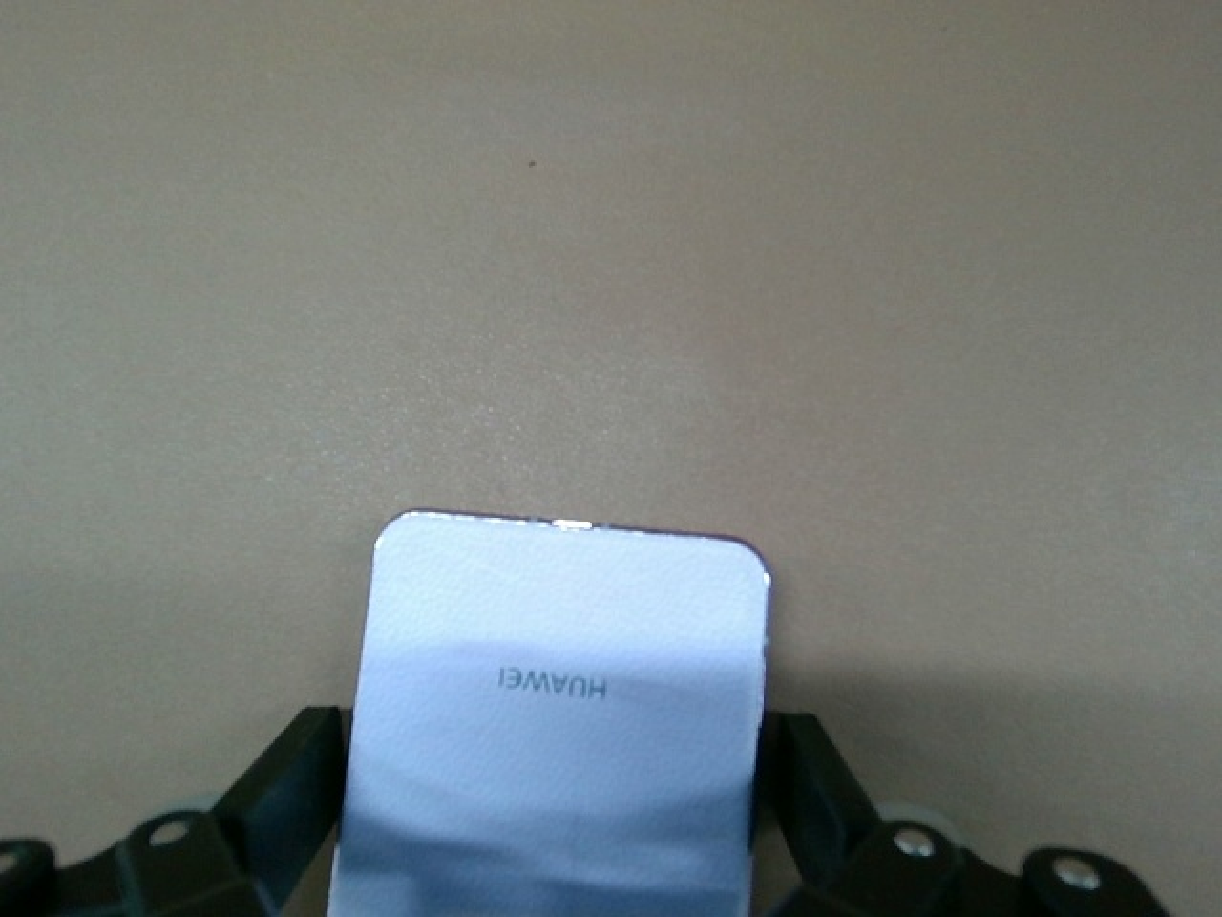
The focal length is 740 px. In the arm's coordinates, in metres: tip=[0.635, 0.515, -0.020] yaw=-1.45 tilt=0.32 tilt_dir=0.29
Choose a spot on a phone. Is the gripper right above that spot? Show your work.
Phone: pixel (556, 709)
Where the gripper would land: (567, 730)
Offset right in the picture ≈ 0.001 m
Offset up in the picture ≈ 0.009 m
Picture right, in the arm's axes = (cos(yaw), sin(yaw)) = (cos(-1.45), sin(-1.45)) = (0.121, -0.993)
Picture up, in the arm's axes = (-sin(yaw), cos(yaw)) = (0.993, 0.121)
Move = offset right × picture right + offset up × picture up = 0.001 × (0.121, -0.993) + 0.009 × (0.993, 0.121) = (0.009, 0.000) m
Target = tip + move = (0.635, 0.515) + (0.009, 0.000) = (0.644, 0.515) m
Length of the move = √(0.009² + 0.000²) = 0.009 m
Lined up (within 0.02 m)? 0.009 < 0.02, so yes
